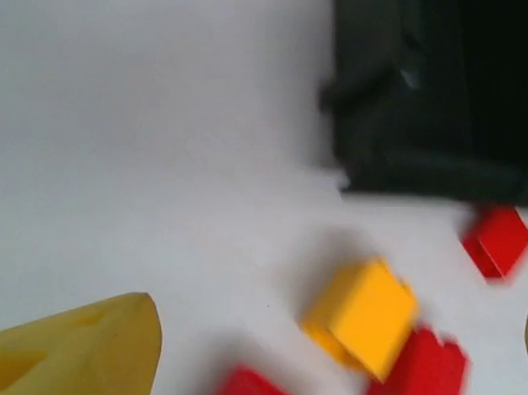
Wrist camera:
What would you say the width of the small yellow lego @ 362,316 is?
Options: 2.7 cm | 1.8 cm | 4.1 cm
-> 4.1 cm
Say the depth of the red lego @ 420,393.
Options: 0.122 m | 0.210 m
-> 0.210 m
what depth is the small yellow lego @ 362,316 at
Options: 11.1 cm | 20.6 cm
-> 20.6 cm
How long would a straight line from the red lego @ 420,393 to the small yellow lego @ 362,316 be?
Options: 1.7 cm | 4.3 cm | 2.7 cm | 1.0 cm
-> 4.3 cm
